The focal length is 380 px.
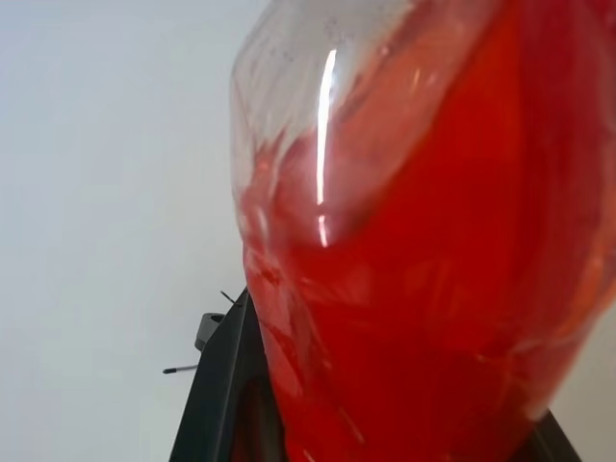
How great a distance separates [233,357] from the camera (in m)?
0.068

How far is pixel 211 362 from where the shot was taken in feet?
0.235

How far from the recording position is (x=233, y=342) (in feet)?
0.230

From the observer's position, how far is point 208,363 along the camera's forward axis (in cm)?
7.2

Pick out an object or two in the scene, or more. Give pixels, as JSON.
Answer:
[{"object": "red drink", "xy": [414, 250]}]

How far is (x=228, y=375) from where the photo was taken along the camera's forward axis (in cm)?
6.7

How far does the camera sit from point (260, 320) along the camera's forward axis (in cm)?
6.6
